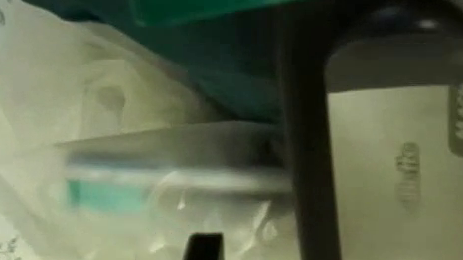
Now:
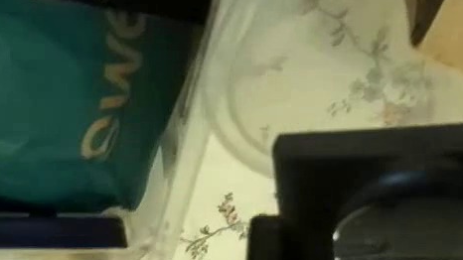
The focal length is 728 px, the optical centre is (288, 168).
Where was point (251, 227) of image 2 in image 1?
moved
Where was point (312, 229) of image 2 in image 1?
moved
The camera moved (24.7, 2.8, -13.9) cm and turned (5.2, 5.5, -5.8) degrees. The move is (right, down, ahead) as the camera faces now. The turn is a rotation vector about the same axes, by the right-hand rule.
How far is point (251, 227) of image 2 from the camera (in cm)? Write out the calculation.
Same point in image 1: it moved, so can't triangulate
Depth: about 15.4 cm
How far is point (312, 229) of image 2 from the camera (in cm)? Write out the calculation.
Same point in image 1: it moved, so can't triangulate
Depth: about 14.5 cm
